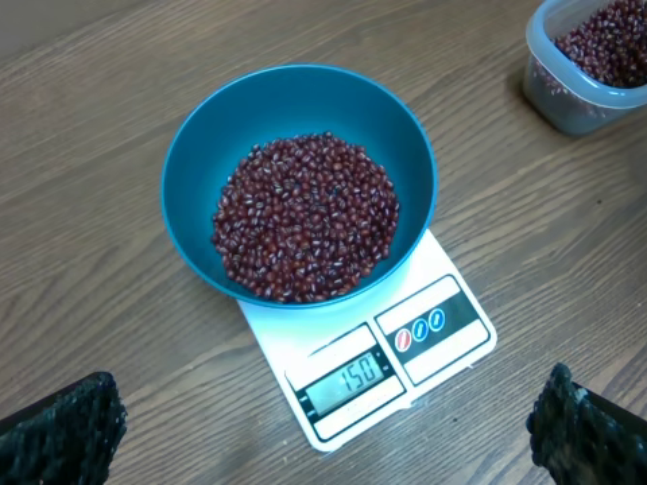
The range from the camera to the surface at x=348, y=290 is 28.8 cm.
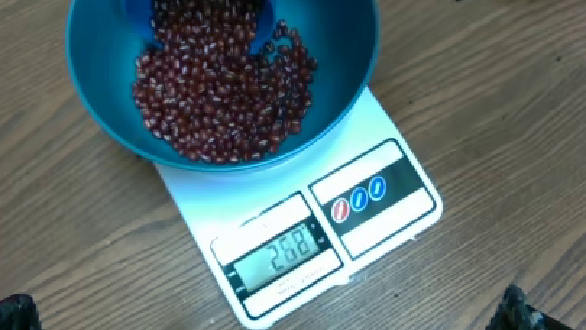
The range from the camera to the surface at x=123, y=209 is 32.0 cm.
